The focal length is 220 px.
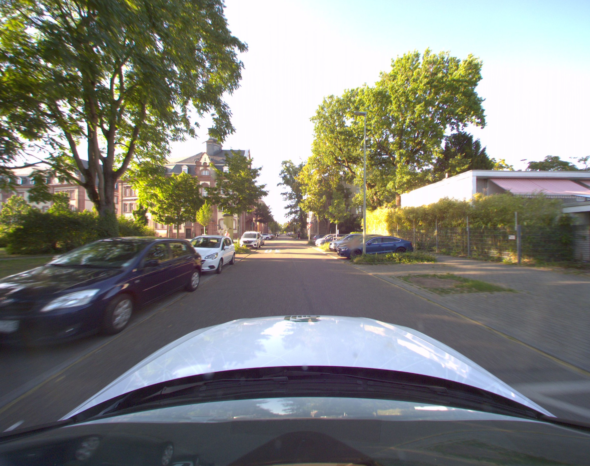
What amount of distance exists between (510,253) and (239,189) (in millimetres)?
16678

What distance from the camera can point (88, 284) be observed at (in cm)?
324

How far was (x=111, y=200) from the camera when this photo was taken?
1556 centimetres

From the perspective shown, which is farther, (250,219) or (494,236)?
(250,219)

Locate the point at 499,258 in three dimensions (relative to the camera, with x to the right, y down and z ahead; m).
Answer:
(9.65, 1.26, 10.62)

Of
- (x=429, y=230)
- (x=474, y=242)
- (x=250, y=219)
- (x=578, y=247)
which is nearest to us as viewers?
(x=578, y=247)

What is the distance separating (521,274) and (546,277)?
0.60 metres

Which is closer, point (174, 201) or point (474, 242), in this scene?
point (474, 242)

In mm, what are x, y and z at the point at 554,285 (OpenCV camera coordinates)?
(7087, 1474, 6127)

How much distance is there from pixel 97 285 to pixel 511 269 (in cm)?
1265

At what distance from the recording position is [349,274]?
27.5ft

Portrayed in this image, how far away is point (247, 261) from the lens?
12.8 meters

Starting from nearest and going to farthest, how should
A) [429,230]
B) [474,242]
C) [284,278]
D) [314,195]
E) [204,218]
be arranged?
[284,278] → [474,242] → [429,230] → [204,218] → [314,195]

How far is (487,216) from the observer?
37.0 ft

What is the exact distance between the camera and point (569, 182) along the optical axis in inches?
669

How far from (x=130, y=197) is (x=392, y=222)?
209 ft

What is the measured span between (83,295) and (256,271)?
20.4 ft

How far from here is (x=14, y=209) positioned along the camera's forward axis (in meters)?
47.4

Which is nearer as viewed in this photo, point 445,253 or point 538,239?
point 538,239

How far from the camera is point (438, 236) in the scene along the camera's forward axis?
48.2 feet

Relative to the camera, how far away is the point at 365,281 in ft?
23.9

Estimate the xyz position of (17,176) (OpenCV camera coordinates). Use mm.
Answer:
(-16822, -3249, 13181)

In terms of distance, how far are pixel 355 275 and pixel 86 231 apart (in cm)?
1668
